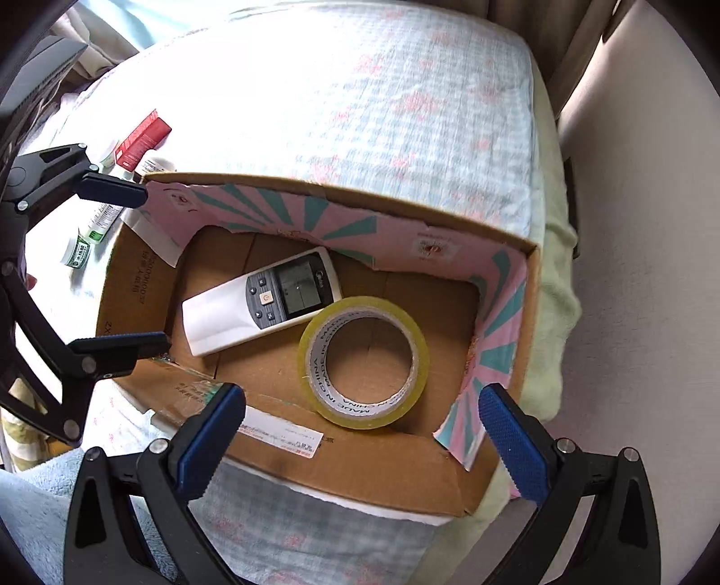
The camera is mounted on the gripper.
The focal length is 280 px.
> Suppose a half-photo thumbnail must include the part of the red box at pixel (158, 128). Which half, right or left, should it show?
Left
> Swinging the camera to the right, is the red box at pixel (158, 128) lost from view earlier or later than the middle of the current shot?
Earlier
